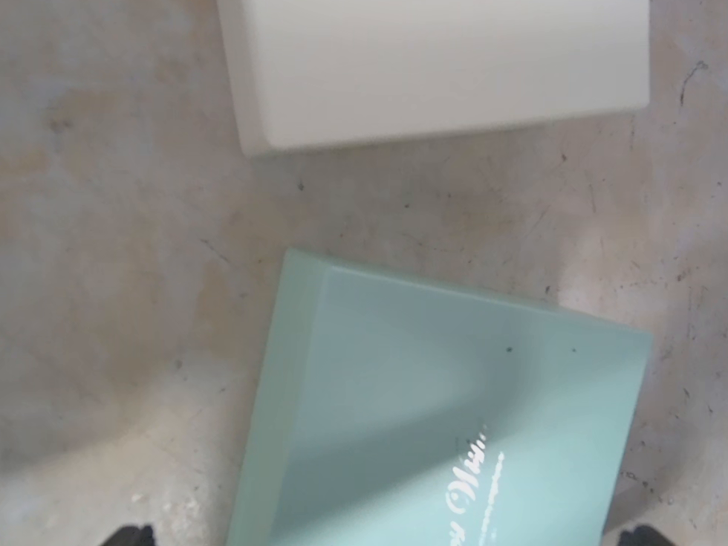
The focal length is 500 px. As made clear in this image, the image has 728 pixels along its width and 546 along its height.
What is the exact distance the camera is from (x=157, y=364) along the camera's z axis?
0.385 feet

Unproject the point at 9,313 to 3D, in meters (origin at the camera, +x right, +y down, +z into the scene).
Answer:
(-0.074, 0.008, 0.105)

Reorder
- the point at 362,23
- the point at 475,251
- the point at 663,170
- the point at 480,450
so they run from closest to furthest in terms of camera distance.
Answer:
the point at 362,23
the point at 480,450
the point at 475,251
the point at 663,170

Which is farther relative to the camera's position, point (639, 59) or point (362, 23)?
point (639, 59)

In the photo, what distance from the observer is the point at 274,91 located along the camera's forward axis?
0.279 ft

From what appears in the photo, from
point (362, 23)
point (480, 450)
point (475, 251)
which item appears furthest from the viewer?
point (475, 251)

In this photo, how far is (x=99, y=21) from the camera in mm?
103

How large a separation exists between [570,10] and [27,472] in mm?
150

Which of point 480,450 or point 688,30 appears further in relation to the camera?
point 688,30

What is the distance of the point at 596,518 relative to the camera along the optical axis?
0.126 meters

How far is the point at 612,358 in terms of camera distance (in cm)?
12.1

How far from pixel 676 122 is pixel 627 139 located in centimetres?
2.3

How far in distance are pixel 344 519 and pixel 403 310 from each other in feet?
0.137

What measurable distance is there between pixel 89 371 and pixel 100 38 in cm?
6.7

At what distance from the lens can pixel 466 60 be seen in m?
0.097

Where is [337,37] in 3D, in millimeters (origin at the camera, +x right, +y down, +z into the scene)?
(-4, -39, 87)

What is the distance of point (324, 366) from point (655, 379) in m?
0.145

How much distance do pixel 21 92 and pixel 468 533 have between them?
12.9 cm

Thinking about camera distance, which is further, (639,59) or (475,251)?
(475,251)

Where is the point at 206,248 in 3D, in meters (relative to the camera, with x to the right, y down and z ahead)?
(-0.037, -0.005, 0.117)

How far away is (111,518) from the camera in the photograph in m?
0.119

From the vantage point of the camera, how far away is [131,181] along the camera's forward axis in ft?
0.359

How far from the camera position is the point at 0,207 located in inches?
4.00
